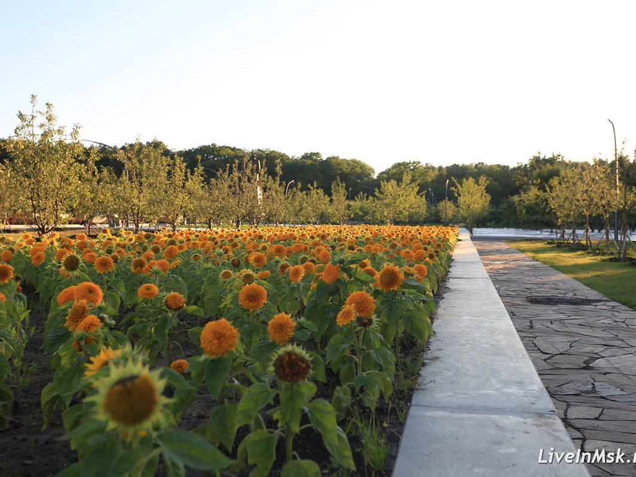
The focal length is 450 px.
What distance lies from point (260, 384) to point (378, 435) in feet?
4.09

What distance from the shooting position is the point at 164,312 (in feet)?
10.9

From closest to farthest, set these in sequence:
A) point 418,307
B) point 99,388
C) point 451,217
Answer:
point 99,388 → point 418,307 → point 451,217

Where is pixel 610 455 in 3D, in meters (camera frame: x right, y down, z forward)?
(1.85, 1.37, 2.88)

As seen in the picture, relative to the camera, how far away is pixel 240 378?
11.8 ft

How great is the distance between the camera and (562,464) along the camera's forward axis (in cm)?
248

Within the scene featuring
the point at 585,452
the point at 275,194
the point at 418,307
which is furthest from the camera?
the point at 275,194

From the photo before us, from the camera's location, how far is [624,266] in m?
13.8

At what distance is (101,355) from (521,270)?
42.4 ft

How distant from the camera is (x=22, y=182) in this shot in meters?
11.1

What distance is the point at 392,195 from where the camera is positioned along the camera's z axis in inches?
1246

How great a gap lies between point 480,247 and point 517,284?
1323 centimetres

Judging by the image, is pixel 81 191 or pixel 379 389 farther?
pixel 81 191

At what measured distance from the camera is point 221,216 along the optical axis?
2275 centimetres

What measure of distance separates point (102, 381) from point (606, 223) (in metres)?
21.6

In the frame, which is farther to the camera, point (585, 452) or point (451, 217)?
point (451, 217)

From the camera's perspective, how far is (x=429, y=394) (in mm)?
3405

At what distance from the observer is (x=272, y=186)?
28.6 m

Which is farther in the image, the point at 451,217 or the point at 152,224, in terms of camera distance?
the point at 451,217

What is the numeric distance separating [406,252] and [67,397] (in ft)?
12.3

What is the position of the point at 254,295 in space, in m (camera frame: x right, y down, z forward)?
(-0.37, 0.33, 2.63)

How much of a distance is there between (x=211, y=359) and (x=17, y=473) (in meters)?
1.25

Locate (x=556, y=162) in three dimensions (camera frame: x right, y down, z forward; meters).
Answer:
(36.88, -11.76, 70.44)
